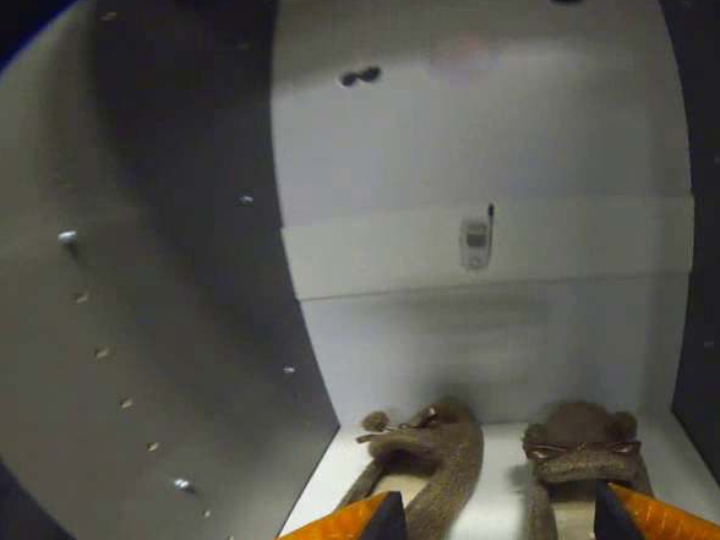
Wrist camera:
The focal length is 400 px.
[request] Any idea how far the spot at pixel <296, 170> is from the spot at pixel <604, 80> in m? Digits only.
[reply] 0.258
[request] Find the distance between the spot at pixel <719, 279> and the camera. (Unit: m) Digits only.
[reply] 0.194
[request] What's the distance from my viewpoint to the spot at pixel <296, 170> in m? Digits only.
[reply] 0.335
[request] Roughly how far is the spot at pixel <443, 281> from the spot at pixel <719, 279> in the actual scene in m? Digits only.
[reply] 0.210
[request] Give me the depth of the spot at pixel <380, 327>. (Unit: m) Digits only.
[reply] 0.339
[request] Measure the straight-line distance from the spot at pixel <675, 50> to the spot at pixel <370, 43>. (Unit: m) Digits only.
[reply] 0.247
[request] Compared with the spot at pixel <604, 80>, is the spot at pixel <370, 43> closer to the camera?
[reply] Nope.
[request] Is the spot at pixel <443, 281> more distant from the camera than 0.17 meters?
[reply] Yep.
